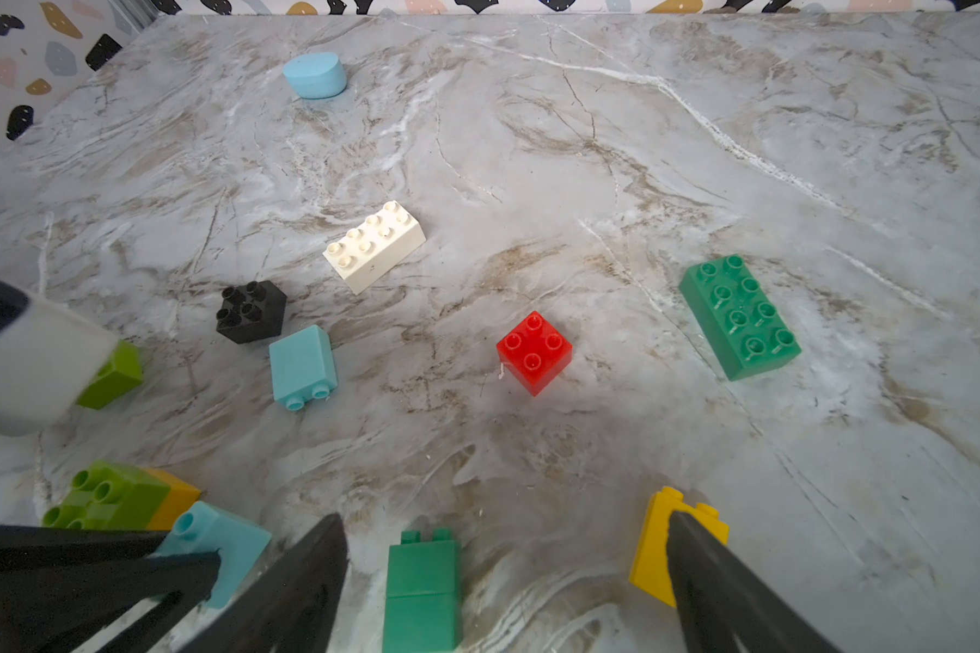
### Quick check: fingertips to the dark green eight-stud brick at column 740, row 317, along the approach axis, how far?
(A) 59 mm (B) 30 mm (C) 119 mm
C

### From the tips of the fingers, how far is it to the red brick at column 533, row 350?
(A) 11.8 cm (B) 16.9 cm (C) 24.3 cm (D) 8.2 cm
A

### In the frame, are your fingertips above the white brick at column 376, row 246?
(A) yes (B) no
B

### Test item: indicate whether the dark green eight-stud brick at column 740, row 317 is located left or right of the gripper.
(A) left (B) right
B

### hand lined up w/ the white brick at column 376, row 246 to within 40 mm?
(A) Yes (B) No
B

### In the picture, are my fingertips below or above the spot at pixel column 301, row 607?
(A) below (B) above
B

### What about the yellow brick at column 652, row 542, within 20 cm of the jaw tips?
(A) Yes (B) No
A

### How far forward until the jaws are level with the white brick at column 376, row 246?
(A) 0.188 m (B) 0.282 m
A

